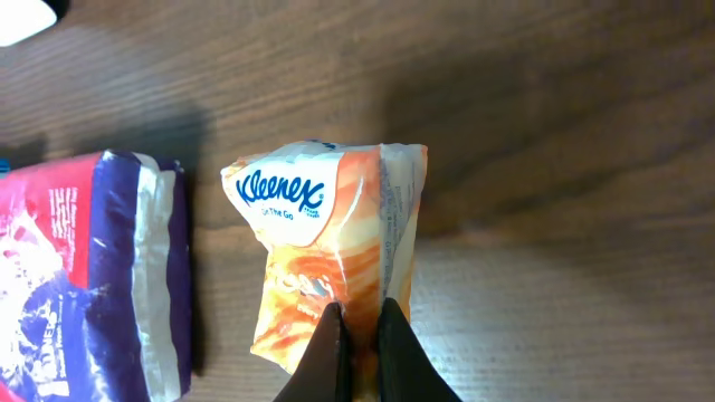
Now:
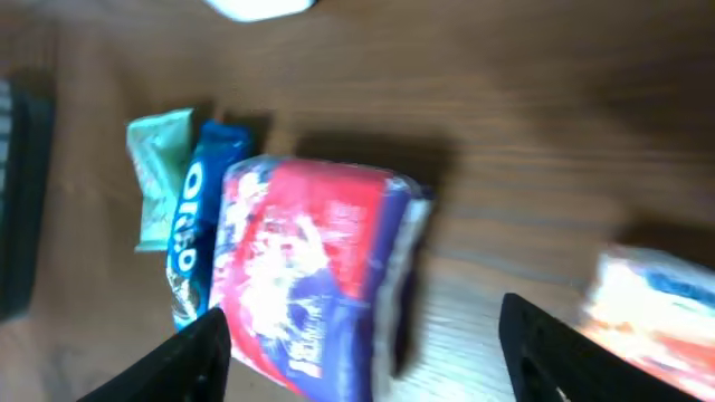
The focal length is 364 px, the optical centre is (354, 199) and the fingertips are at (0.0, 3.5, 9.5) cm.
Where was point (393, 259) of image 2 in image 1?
[132, 235]
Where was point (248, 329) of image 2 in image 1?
out of view
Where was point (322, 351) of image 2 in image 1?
[63, 361]
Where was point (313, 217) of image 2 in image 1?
[35, 213]
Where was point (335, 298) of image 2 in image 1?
[67, 294]
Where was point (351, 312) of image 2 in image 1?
[85, 304]
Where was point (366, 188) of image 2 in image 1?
[83, 165]
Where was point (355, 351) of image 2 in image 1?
[97, 347]
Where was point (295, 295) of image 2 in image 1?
[32, 306]
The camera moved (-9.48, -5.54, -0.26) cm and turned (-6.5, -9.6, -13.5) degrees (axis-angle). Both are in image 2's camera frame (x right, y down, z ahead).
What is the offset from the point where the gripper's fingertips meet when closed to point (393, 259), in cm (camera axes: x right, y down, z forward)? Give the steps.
Same point in image 1: (132, 235)
Lens distortion: small
Without the rotation = (132, 235) rotated by (6.5, 9.6, 13.5) degrees = (210, 151)
Disparity in x = 210 - 393 = -183 px
Pixels from centre = 210 - 354 = -144 px
Depth = (focal length * move right - pixels from centre * move ahead) / disparity = (364 * (-9.48) - (-144) * (-0.26)) / (-183) = (-3450.72 - 37.44) / (-183) = -3488.16 / (-183) = 19.1 cm
Right of the camera = (x - centre x) * depth / focal length = (393 - 354) * 19.1 / 364 = 2.0 cm
Down from the camera = (y - centre y) * depth / focal length = (259 - 199) * 19.1 / 364 = 3.1 cm
Offset = (right, down, depth) - fingertips = (2.0, 3.1, 19.1) - (0.0, 3.5, 9.5) = (2.0, -0.4, 9.6) cm
Would closing now pinch that exact spot? no
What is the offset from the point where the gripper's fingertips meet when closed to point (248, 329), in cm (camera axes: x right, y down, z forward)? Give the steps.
Same point in image 1: out of view, so can't triangulate
Estimated depth ≈ 21.2 cm
Right of the camera = (x - centre x) * depth / focal length = (248 - 354) * 21.2 / 364 = -6.2 cm
Down from the camera = (y - centre y) * depth / focal length = (329 - 199) * 21.2 / 364 = 7.6 cm
Offset = (right, down, depth) - fingertips = (-6.2, 7.6, 21.2) - (0.0, 3.5, 9.5) = (-6.2, 4.1, 11.7) cm
Would closing now pinch that exact spot? no
